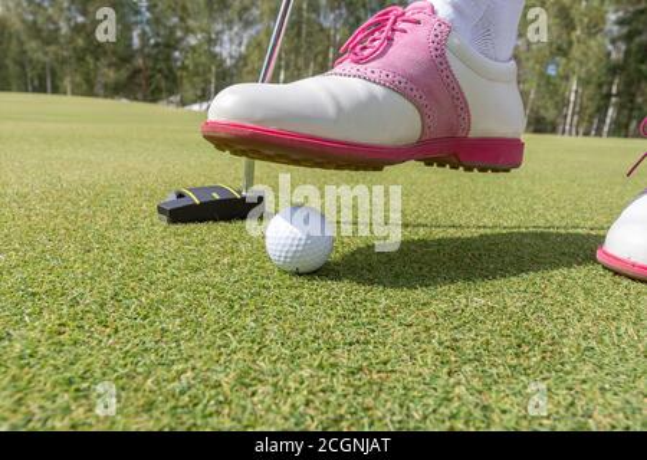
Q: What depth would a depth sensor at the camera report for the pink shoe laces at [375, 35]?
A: Roughly 19.3 inches.
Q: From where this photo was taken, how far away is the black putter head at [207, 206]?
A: Roughly 22.0 inches.
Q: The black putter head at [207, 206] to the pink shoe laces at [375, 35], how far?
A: Roughly 7.9 inches.
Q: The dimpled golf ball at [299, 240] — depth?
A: Roughly 16.8 inches.
